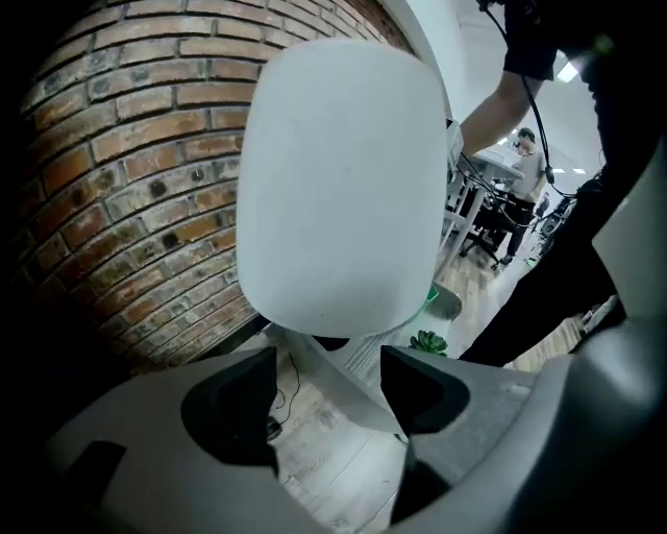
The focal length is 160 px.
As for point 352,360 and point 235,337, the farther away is point 235,337.
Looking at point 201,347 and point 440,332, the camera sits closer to point 440,332.
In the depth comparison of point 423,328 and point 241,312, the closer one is point 423,328.
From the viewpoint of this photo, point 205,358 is 17.8 inches away.
